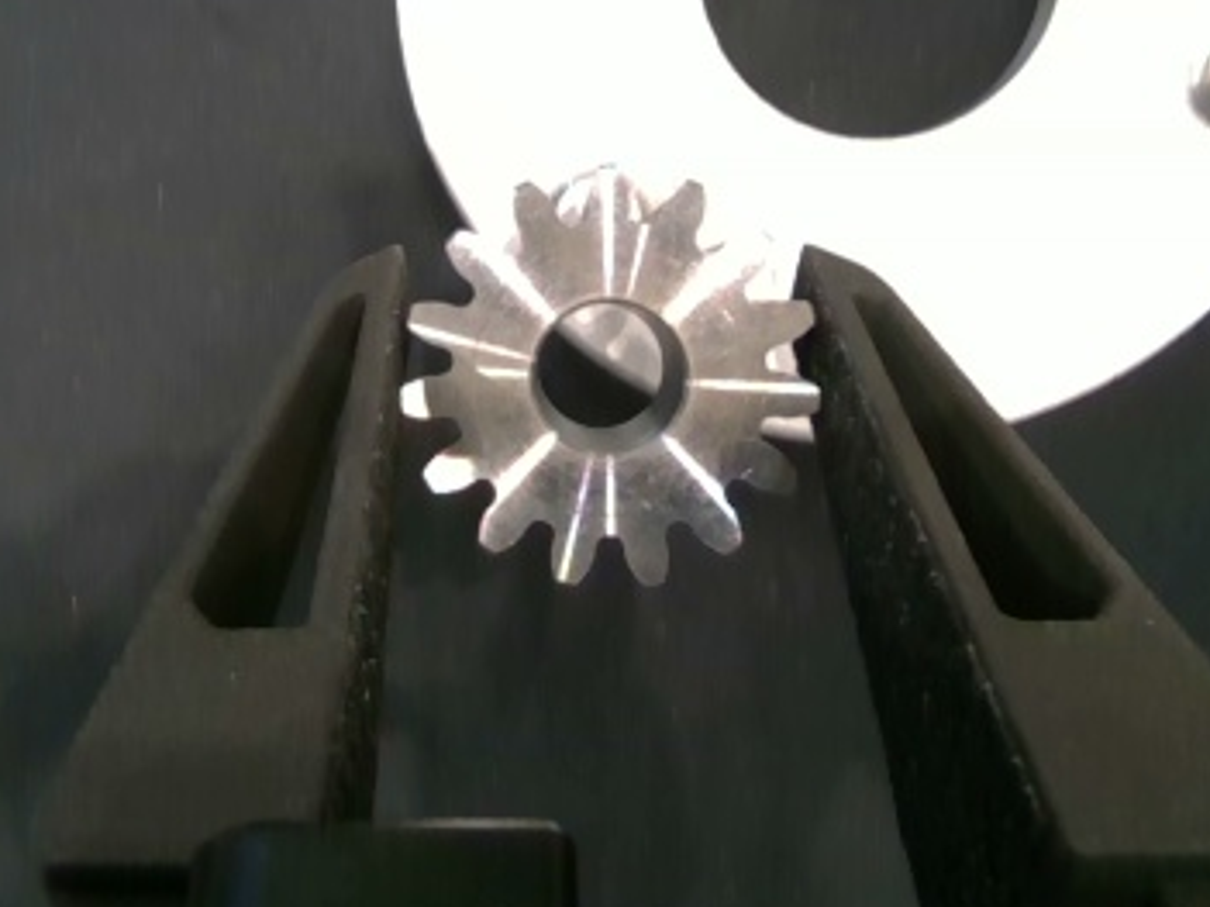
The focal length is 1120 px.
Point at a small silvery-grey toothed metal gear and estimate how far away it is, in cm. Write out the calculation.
Pixel: (605, 281)
Endpoints: (604, 537), (618, 172)
Span in the image = √((618 - 604)² + (537 - 172)²) = 365 px
Actual span ≈ 3.6 cm
Distance from the camera = focal length × actual span / span in the image = 1120 × 3.6 / 365 = 11.0 cm
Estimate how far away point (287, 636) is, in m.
0.074
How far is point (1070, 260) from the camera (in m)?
0.159
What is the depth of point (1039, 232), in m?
0.159
